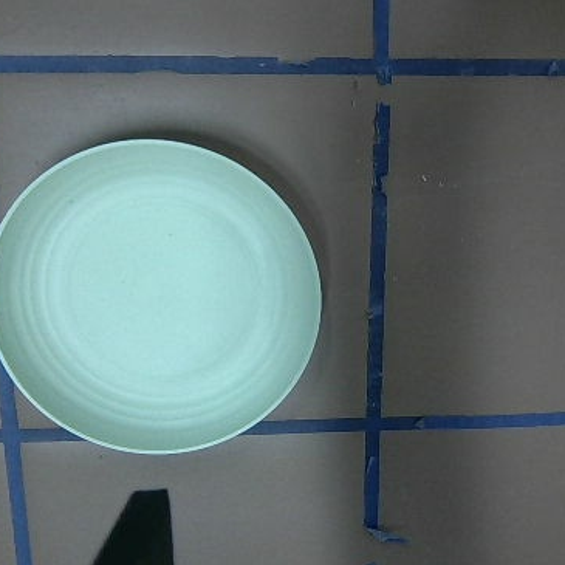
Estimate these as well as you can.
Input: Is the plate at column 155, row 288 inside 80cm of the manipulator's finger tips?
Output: yes
